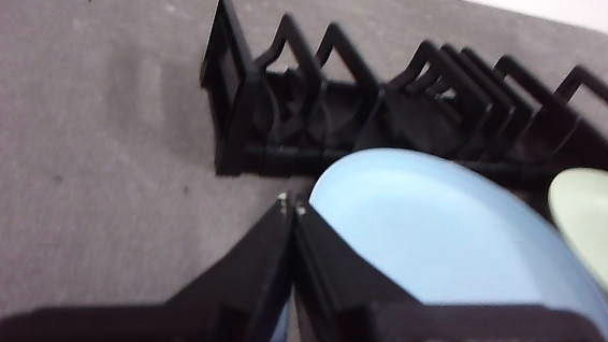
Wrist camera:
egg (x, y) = Not in frame.
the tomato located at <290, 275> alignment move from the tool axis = Not found.
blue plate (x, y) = <445, 236>
